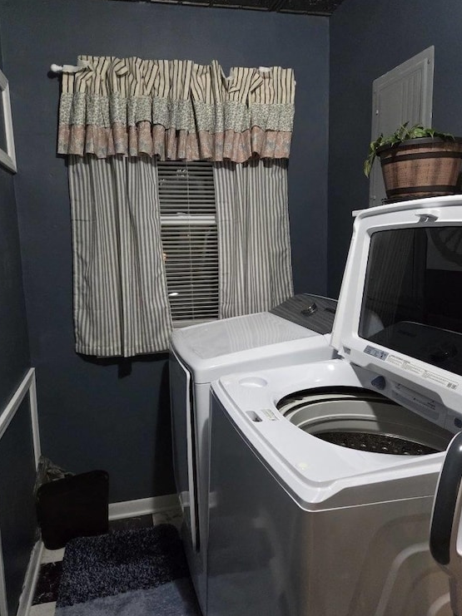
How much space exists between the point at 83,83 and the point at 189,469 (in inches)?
67.6

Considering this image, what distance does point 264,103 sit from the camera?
2249 mm

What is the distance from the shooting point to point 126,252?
2.24m

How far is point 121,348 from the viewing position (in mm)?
2298

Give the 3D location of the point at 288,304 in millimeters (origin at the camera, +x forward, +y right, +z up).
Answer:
(2113, 263, 16)

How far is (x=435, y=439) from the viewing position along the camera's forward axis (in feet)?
4.01

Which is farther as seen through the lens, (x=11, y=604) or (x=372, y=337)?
(x=11, y=604)

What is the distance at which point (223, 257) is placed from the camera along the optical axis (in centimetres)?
237

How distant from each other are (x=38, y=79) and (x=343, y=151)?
1501 mm

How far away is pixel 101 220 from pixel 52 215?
0.25 m

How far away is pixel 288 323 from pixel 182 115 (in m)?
1.11

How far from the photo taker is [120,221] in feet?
7.22

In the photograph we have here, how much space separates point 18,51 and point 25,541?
2148mm

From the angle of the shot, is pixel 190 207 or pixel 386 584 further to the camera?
pixel 190 207

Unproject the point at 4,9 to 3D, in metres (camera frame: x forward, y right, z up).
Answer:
(2.06, -1.01, 1.34)

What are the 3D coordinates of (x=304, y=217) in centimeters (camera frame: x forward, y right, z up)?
(255, 41, 50)

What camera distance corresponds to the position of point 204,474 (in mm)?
1553

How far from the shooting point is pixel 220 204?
2330 millimetres

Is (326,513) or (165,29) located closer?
(326,513)

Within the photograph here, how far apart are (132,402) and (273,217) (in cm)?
122

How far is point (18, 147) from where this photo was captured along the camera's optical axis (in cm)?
216

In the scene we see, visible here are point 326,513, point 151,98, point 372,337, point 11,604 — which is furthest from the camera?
point 151,98

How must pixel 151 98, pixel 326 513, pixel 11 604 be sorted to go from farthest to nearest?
pixel 151 98, pixel 11 604, pixel 326 513
